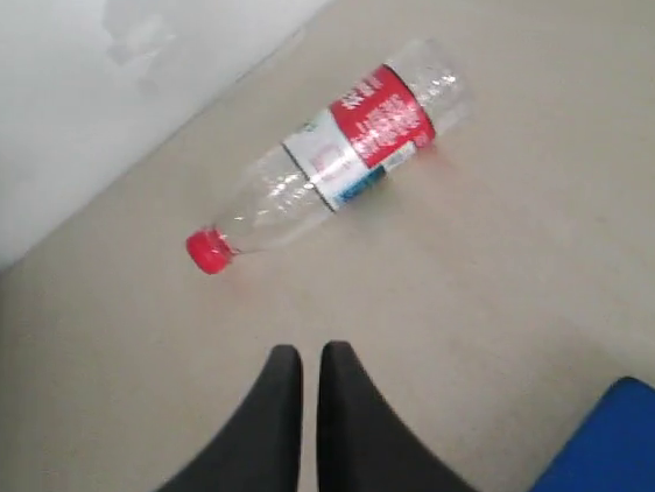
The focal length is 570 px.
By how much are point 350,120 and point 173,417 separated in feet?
0.766

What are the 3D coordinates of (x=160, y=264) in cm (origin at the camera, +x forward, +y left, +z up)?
(51.4, 15.0, -1.6)

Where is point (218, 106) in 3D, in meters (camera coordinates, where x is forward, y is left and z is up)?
(0.648, 0.124, 0.159)

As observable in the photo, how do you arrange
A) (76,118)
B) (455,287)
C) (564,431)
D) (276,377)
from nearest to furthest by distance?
(276,377) → (564,431) → (455,287) → (76,118)

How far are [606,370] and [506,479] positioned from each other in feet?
0.219

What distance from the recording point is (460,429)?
28.4 cm

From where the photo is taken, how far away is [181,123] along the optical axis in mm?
650

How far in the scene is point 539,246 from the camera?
323 millimetres

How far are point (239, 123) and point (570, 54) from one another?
32.6cm

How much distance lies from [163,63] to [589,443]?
53.7 cm

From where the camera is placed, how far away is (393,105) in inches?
15.10

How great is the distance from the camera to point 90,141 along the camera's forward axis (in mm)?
616

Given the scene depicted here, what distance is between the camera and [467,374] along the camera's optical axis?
29.9 centimetres

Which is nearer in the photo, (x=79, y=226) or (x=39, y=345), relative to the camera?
(x=39, y=345)

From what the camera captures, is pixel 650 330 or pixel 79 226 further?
pixel 79 226

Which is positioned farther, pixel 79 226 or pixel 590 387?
pixel 79 226

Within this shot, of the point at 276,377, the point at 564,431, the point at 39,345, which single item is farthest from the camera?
the point at 39,345

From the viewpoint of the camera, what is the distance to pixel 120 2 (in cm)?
55.8

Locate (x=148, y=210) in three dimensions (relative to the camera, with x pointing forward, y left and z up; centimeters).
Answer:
(58.4, 18.3, 3.6)

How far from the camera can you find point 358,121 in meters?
0.388

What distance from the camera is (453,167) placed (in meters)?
0.395

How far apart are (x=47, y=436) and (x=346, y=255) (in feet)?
0.894

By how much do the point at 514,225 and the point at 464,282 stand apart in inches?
1.79
